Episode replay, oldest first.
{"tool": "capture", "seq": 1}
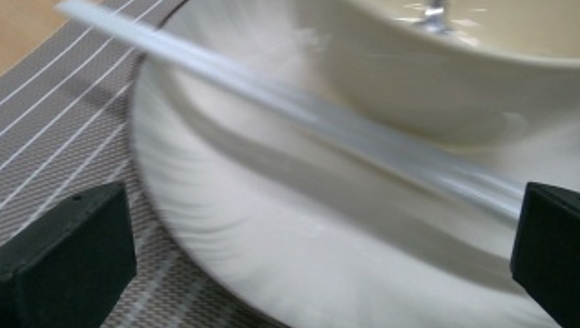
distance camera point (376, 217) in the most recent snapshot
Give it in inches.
Somewhere near 5.6 inches.

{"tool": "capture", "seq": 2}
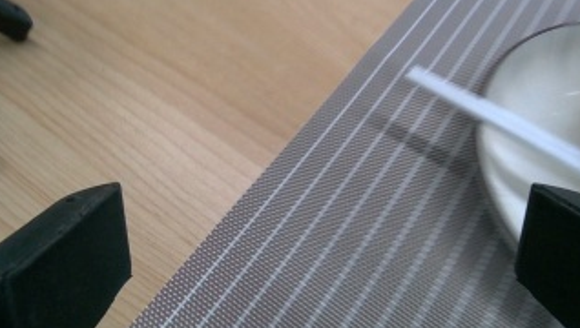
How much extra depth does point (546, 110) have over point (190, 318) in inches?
The gap is 1.9 inches.

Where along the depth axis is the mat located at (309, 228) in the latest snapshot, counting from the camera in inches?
Estimated at 7.7 inches.

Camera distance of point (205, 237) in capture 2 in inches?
Around 7.6 inches.

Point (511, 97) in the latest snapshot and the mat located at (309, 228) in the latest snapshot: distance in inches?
Estimated: 5.2 inches.

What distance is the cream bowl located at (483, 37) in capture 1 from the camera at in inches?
About 6.4 inches.

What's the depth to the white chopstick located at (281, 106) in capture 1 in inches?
It's 6.5 inches away.

